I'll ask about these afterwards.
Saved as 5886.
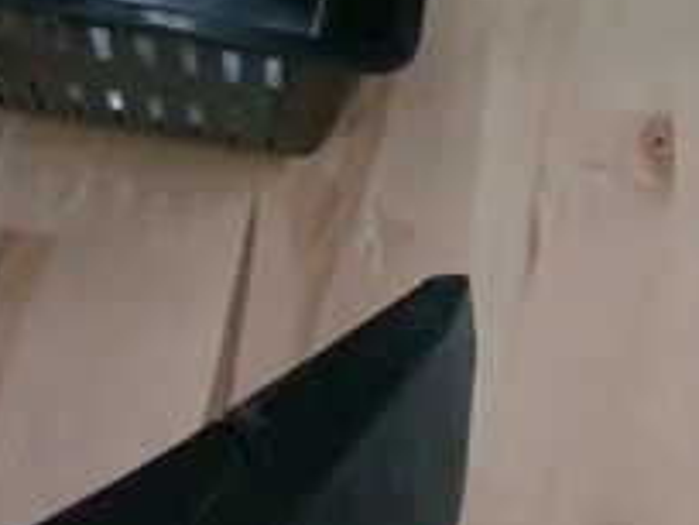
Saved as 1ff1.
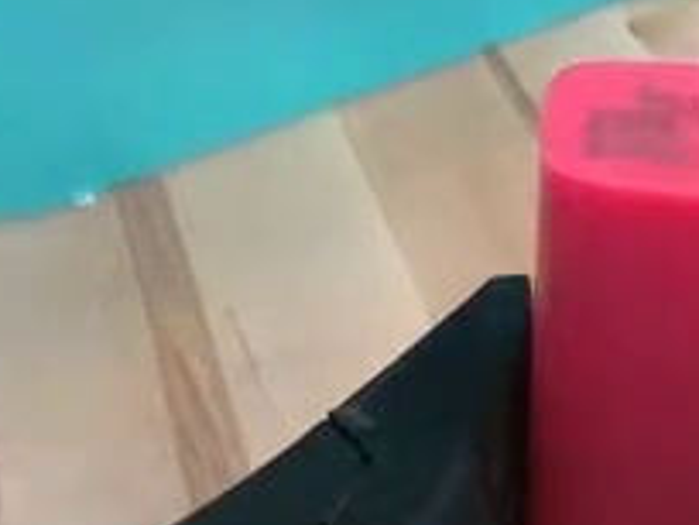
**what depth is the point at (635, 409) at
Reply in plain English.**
Estimated at 0.086 metres.

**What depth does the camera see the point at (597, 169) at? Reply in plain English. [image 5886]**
It's about 0.241 metres away.

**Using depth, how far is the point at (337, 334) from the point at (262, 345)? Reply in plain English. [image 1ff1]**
The distance is about 0.016 metres.

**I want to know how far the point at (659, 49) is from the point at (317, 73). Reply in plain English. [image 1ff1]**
Straight line: 0.097 metres.

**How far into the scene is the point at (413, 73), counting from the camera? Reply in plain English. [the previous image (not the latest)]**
Maybe 0.248 metres.

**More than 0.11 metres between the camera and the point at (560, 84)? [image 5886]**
Yes.

